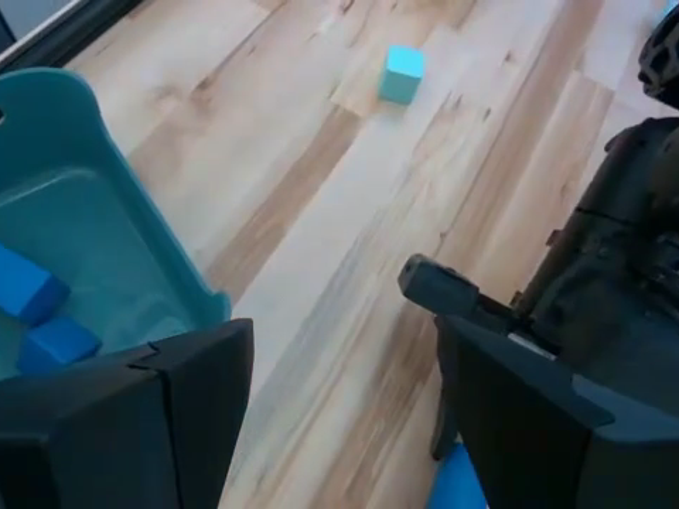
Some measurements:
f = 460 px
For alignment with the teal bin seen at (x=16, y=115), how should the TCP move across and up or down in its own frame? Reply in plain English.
Shift 0.182 m to the left and 0.044 m up.

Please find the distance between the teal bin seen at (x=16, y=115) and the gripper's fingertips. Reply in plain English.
Something like 0.264 m.

